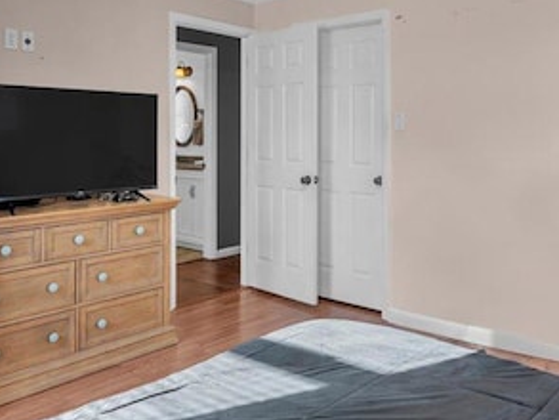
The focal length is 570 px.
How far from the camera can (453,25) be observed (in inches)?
138

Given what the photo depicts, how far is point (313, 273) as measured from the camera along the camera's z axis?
440 centimetres

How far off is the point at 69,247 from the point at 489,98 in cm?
255

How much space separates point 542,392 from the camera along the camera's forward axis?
4.73 ft

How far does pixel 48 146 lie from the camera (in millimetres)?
3035

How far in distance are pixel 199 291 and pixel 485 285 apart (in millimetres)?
2330

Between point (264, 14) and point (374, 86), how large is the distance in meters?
1.20

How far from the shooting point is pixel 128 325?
3.45m

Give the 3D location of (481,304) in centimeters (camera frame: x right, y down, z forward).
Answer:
(125, 57, 357)

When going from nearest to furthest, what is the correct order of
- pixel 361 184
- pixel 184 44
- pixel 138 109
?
pixel 138 109, pixel 361 184, pixel 184 44

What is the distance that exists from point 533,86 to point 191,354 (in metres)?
2.53

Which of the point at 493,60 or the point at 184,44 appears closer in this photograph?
the point at 493,60

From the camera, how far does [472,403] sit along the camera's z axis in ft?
4.55

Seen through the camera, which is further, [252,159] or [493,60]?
[252,159]

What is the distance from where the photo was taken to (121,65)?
12.4 feet

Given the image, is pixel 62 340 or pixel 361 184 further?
pixel 361 184

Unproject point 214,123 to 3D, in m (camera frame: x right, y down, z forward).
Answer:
(-0.66, -0.91, 5.86)

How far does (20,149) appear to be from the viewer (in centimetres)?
292

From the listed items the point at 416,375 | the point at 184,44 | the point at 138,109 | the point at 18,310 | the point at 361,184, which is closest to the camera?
the point at 416,375

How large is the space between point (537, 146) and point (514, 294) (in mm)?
894

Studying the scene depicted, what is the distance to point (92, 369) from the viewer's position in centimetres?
325

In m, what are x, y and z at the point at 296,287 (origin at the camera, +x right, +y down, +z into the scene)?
(0.14, 0.58, 4.52)

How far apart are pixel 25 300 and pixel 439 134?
101 inches
